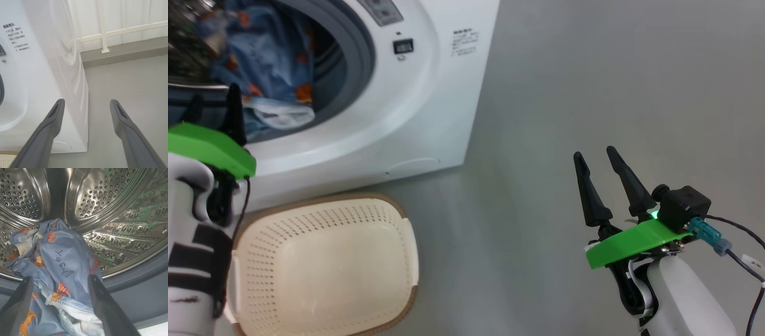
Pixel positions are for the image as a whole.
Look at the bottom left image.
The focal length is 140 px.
- Which lies at the greater depth: point 121,224 or point 39,245?
- Point 121,224
- Depth to point 121,321, please. Give it in centimetres.
- About 6.2 cm
- Could you figure out which of point 136,296 and point 84,194 is farther away?
- Point 84,194
- What's the depth to point 98,178? Give it in centimetres.
- About 39.4 cm
- How far from the camera would you say point 89,219 is? Give it in centimetres.
- About 46.6 cm
- Give the 3D distance separating point 84,194 and point 121,224. Give it in centimetres.
- About 13.9 cm
- Now find how far point 98,178 is from point 121,321. Give it in centimetres.
- About 40.5 cm
- how far point 136,296 from point 89,219
Give it in centimetres.
- About 32.9 cm
